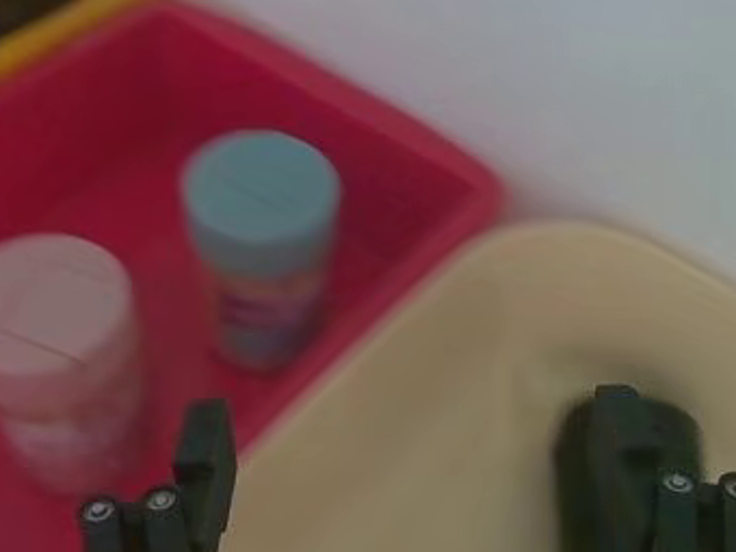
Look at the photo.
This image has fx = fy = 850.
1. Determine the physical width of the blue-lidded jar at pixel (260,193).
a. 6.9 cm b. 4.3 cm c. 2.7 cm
b.
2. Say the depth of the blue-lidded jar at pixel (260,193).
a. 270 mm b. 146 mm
a.
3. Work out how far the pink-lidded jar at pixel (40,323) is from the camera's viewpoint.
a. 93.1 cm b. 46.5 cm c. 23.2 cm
c.
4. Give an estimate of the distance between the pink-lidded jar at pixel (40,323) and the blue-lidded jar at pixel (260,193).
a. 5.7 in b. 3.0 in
b.
